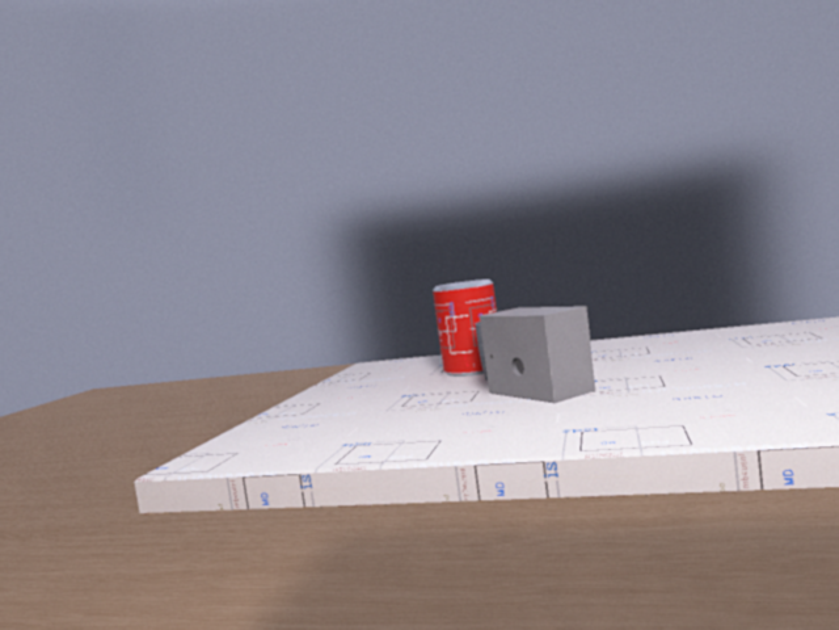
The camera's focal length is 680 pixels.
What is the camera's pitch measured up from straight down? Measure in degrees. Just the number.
86

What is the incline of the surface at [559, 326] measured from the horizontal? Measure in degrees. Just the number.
90

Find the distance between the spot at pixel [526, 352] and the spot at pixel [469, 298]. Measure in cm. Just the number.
18

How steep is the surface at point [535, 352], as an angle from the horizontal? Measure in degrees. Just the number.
90

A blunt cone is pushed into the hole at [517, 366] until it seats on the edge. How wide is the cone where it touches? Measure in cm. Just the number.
2

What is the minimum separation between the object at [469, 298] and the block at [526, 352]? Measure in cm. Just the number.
9

